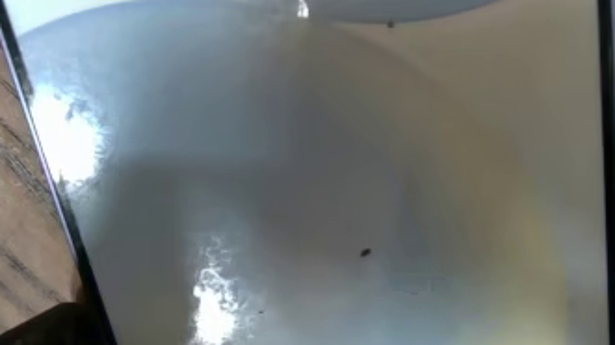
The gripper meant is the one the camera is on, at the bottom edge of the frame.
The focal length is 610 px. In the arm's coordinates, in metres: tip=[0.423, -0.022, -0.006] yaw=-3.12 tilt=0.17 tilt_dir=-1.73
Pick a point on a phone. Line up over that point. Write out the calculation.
Phone: at (301, 4)
Spot straight below the gripper: (382, 338)
Error right in the picture ≈ -0.011 m
Error up in the picture ≈ 0.052 m
Picture right, in the arm's axes = (cos(yaw), sin(yaw)) = (cos(-3.12), sin(-3.12)) = (-1.000, -0.022)
Picture up, in the arm's axes = (-sin(yaw), cos(yaw)) = (0.022, -1.000)
Move = error right × picture right + error up × picture up = -0.011 × (-1.000, -0.022) + 0.052 × (0.022, -1.000) = (0.012, -0.052) m
Target = tip + move = (0.423, -0.022) + (0.012, -0.052) = (0.435, -0.074) m
Length of the move = √(0.012² + (-0.052)²) = 0.053 m
Lined up before moving (within 0.02 m)? 0.053 ≥ 0.02, so no
